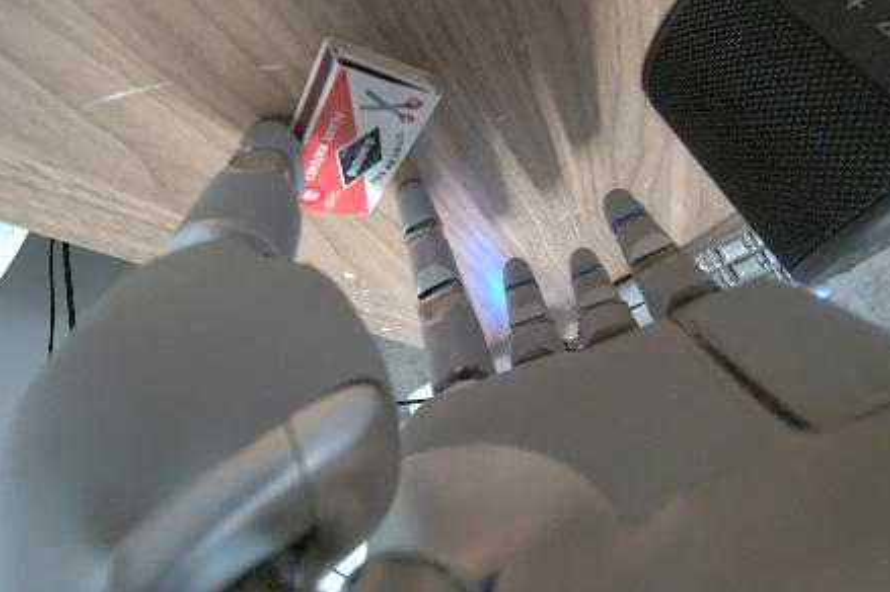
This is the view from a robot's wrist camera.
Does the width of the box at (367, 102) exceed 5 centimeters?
no
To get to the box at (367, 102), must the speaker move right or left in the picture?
left
